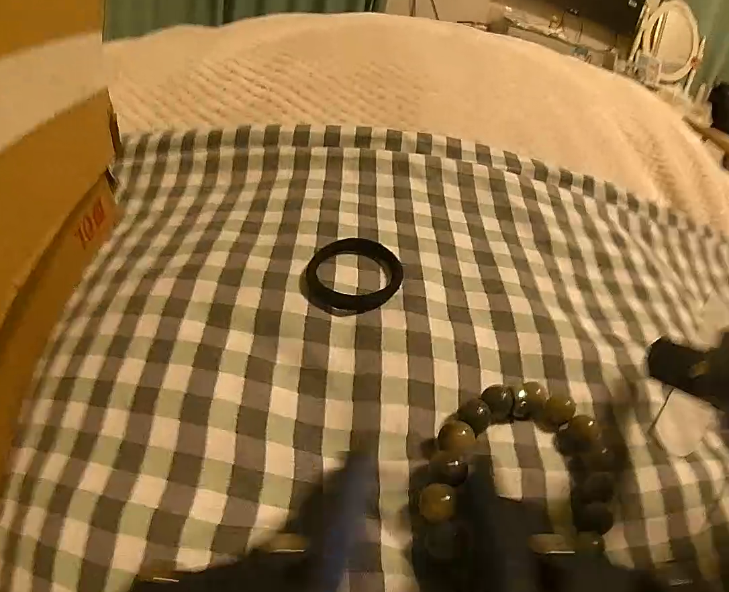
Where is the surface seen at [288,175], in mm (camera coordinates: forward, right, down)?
(222, -43, -68)

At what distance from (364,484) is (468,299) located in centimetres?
9.5

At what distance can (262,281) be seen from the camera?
0.521 ft

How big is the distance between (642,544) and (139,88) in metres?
0.437

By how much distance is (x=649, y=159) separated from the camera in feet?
1.060

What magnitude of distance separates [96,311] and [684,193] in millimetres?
438

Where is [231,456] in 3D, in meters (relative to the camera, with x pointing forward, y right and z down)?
(0.103, -0.038, 0.042)

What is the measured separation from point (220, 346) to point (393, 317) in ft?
0.209

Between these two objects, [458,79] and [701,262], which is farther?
[458,79]

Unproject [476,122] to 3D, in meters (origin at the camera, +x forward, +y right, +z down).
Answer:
(0.270, 0.075, -0.126)

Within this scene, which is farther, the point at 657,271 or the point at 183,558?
the point at 657,271

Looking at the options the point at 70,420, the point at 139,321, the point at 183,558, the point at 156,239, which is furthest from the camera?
the point at 156,239

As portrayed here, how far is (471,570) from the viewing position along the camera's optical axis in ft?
0.279

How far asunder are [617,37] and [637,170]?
2.120 m

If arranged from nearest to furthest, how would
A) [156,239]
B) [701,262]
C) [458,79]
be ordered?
1. [156,239]
2. [701,262]
3. [458,79]

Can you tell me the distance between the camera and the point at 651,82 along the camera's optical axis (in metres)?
1.572

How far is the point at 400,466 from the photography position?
109mm

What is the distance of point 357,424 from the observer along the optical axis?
0.389ft

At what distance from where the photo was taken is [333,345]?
141 mm

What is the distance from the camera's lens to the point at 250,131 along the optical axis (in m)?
0.238

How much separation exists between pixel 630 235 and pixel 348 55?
0.845 ft

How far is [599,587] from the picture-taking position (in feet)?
0.169

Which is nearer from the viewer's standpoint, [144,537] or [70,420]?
[144,537]
